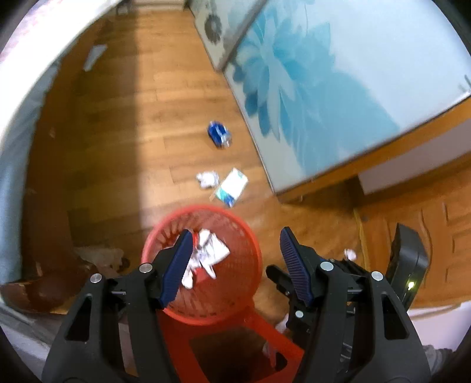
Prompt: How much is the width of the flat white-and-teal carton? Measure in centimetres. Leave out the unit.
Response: 8.9

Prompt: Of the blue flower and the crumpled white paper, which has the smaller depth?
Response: blue flower

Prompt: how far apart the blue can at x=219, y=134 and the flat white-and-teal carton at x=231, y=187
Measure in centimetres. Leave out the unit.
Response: 21.9

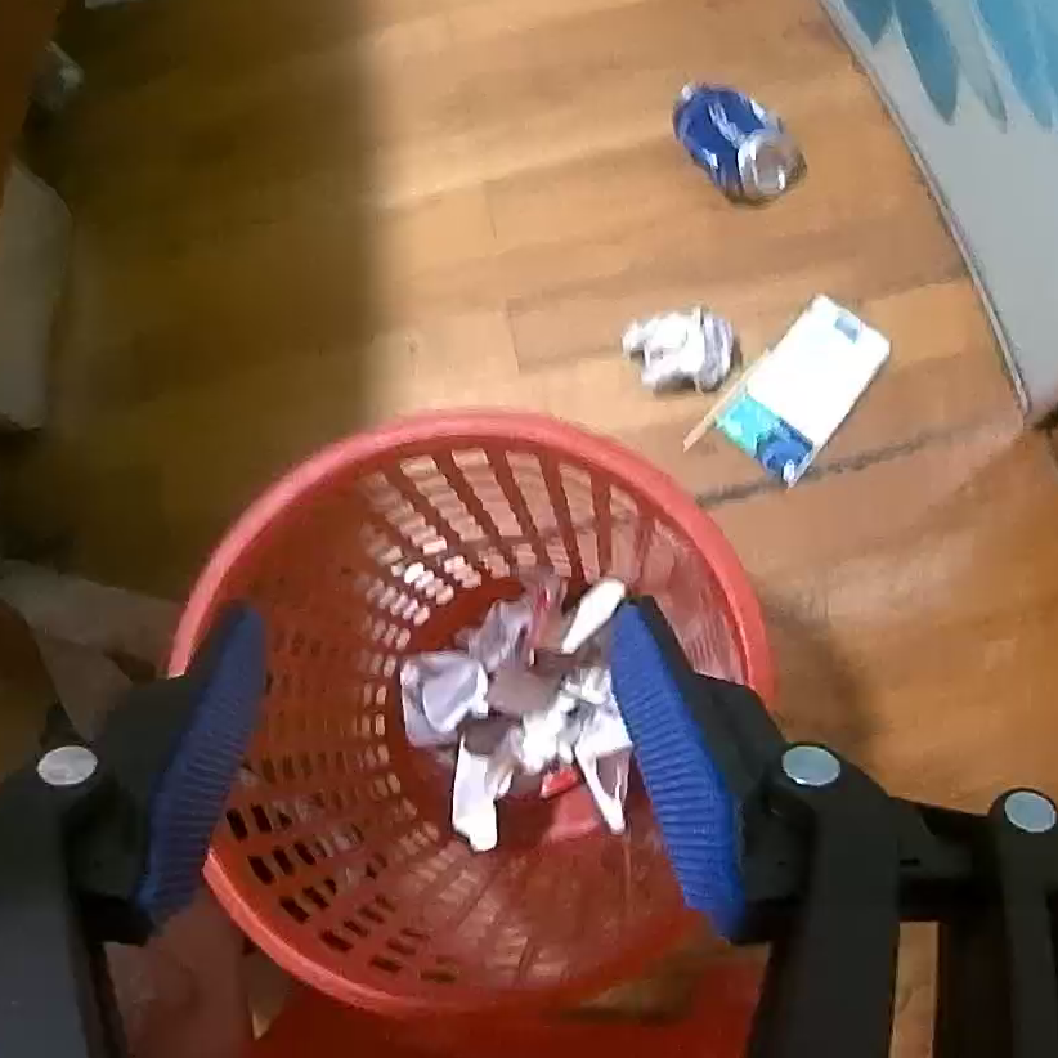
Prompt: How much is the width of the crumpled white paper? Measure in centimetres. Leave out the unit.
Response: 6.1

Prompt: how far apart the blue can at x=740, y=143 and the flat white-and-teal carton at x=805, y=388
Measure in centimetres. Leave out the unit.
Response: 21.0

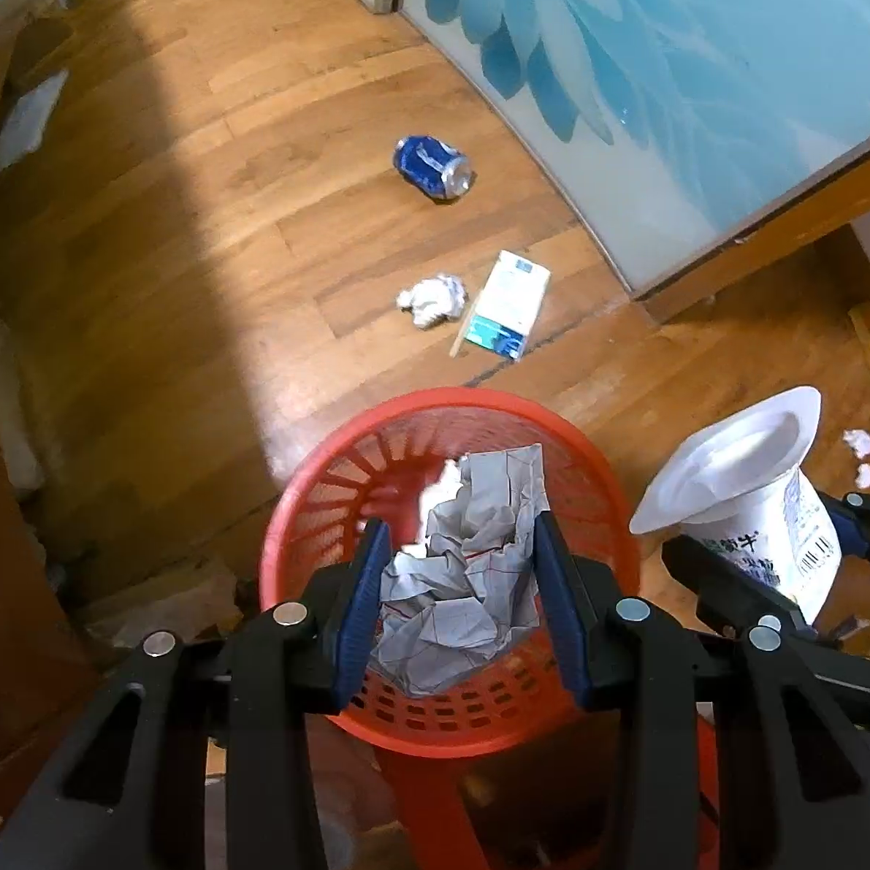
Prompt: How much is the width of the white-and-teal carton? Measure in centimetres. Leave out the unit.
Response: 8.1

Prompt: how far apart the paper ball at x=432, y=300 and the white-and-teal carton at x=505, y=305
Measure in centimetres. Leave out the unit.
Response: 10.3

